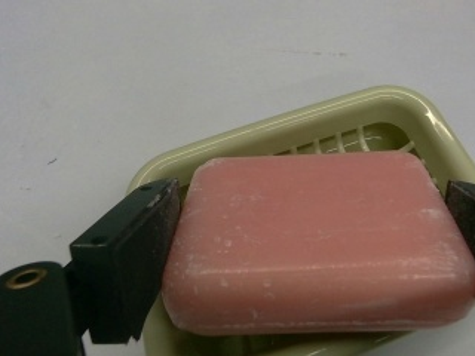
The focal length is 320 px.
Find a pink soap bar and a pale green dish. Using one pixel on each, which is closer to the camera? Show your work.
Pink soap bar: pixel (319, 248), depth: about 7.3 cm
Pale green dish: pixel (380, 119), depth: about 13.2 cm
Depths: 7.3 < 13.2
Closer to the camera: pink soap bar
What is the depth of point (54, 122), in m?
0.17
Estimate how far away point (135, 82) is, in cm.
17.7
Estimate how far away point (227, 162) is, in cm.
9.6
